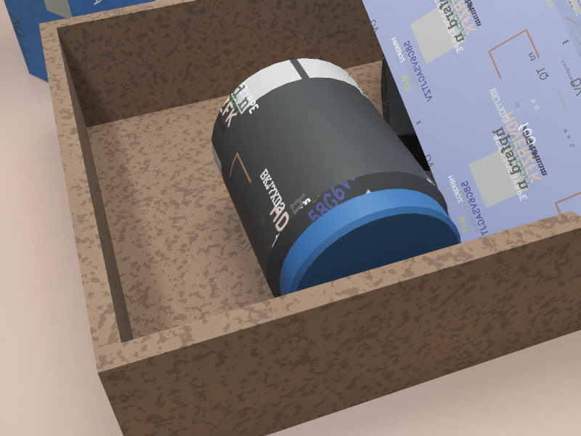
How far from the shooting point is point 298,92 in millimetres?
324

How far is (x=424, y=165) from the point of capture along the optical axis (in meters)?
0.41

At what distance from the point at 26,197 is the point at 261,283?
16.1cm

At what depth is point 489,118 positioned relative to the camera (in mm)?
298

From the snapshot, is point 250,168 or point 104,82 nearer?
point 250,168

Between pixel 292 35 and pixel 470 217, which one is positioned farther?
pixel 292 35

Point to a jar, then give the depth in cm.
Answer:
[322,178], 28.3 cm

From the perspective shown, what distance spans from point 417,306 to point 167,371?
0.10m

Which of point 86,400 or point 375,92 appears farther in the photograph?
point 375,92

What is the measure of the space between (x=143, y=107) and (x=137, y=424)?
0.839 feet

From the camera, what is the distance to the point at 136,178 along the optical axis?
41.9 cm

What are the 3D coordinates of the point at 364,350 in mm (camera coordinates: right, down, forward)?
(30, 53, 279)

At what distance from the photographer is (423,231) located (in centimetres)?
28.2

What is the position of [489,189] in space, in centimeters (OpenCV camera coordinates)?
(8.5, -1.2, 29.9)

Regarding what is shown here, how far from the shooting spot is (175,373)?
0.813 feet

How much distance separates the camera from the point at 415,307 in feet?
0.89

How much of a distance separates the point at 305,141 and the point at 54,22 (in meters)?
0.20

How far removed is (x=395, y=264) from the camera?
0.26m
